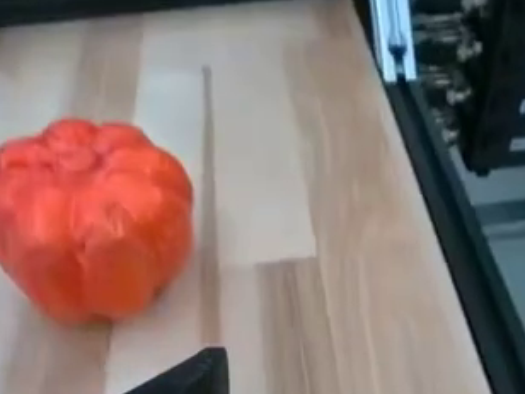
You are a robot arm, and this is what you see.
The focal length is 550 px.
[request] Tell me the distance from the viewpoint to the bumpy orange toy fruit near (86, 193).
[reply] 192 mm
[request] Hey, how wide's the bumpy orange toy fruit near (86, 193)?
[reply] 77 mm
